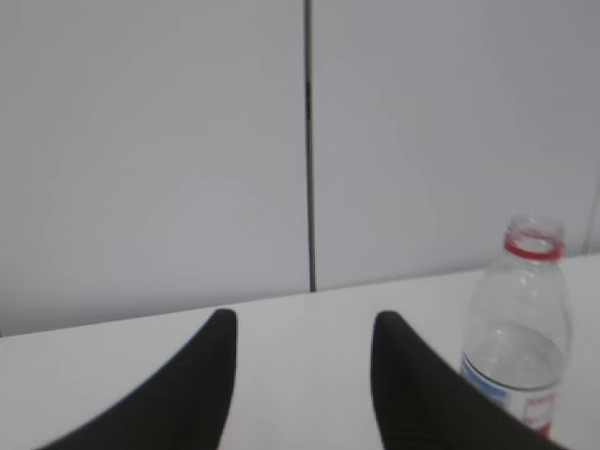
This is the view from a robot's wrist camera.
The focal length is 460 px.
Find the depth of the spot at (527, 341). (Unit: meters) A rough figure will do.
Approximately 0.28 m.
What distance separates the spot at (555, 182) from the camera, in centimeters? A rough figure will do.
Maybe 61 cm.
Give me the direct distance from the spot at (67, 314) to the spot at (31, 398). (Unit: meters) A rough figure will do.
0.15 m
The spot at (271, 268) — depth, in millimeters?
I'd estimate 596 mm.
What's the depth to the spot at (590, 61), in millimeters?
I'd estimate 549 mm.
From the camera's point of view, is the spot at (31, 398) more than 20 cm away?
Yes.
